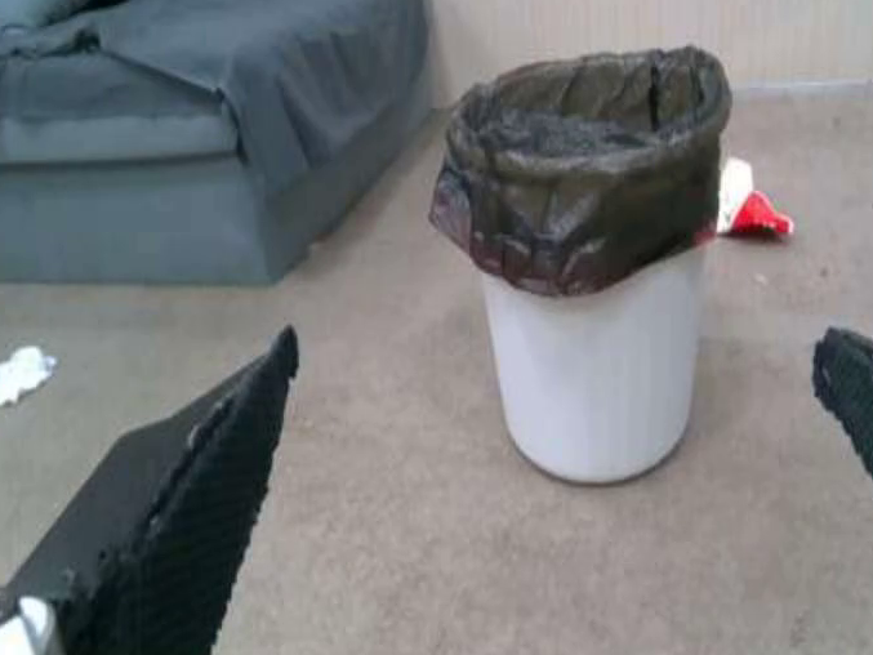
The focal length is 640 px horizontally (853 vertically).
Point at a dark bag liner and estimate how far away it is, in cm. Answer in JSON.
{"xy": [579, 174], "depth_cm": 46.1}
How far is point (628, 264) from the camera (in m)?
0.49
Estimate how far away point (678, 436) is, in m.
0.60
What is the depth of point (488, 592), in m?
0.51
